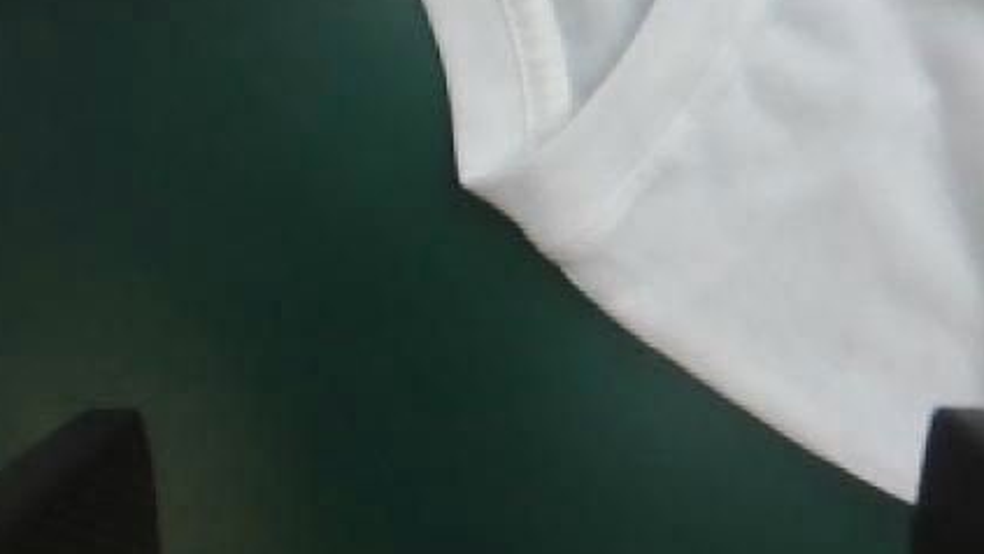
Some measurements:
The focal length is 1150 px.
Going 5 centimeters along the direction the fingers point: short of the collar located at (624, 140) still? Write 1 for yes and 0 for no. 1
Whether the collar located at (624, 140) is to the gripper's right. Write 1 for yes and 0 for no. 1
